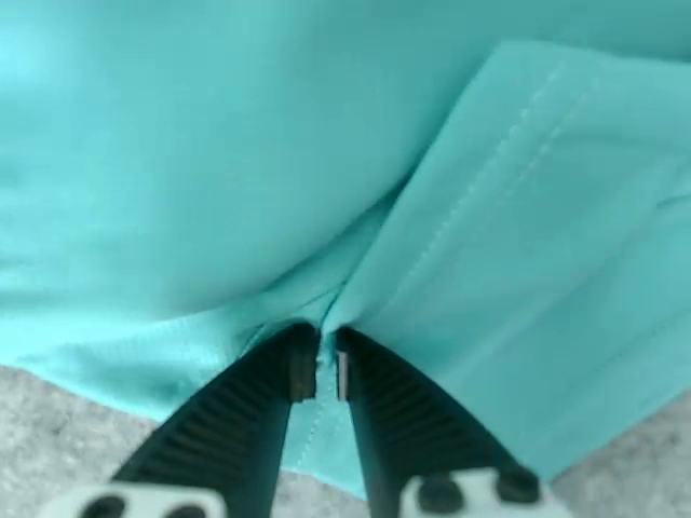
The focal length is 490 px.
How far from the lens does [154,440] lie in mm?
86

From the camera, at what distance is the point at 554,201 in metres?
0.113

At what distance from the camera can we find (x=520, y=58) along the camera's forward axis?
0.336 ft

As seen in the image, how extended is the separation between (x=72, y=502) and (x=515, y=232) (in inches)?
3.98

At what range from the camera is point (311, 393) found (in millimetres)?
120

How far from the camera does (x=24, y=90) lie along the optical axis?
10.3 centimetres

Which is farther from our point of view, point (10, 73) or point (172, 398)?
point (172, 398)

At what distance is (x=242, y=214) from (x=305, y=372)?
4.0 cm

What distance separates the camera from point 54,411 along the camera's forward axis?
0.432ft

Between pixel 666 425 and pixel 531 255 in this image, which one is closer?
pixel 531 255

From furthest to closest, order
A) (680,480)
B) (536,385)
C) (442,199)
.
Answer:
(680,480) > (536,385) > (442,199)

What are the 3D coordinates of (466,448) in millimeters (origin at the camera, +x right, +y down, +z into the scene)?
(21, 33, 85)

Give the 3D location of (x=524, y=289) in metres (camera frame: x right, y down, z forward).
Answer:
(0.045, 0.007, 0.121)

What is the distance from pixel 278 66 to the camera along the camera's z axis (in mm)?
102

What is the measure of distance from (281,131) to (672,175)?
0.291 ft

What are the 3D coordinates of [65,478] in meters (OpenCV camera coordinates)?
(-0.083, 0.065, 0.145)

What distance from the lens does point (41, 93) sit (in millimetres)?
104

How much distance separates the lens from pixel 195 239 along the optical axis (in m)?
0.118

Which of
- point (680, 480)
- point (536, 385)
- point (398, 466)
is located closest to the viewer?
point (398, 466)

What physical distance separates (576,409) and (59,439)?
0.475 ft

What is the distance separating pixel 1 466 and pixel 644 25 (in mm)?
199

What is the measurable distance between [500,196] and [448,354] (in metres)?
0.044

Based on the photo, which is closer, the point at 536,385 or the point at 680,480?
the point at 536,385
